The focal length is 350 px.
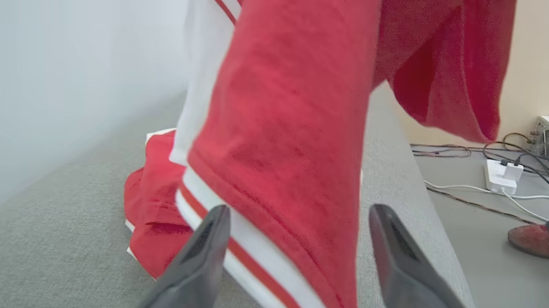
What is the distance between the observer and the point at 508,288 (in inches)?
27.57

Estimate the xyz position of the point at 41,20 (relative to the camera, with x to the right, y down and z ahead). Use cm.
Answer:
(-35.8, -20.5, 58.1)

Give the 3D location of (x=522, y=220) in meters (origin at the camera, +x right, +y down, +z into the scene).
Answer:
(0.709, 0.187, 0.934)

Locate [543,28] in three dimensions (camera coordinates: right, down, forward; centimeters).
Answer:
(93.2, -44.0, 120.5)

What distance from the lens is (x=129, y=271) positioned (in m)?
0.336

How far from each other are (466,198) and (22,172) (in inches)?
44.23

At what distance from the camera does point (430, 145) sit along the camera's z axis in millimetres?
1384

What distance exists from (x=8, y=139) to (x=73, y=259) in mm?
309

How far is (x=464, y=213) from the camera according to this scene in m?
0.985

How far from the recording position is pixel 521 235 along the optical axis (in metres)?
0.822

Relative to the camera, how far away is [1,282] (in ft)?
1.046

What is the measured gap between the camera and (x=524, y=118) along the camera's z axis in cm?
130.6

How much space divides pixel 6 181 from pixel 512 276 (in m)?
1.003

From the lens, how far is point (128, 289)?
317mm

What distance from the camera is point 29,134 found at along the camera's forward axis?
0.582m
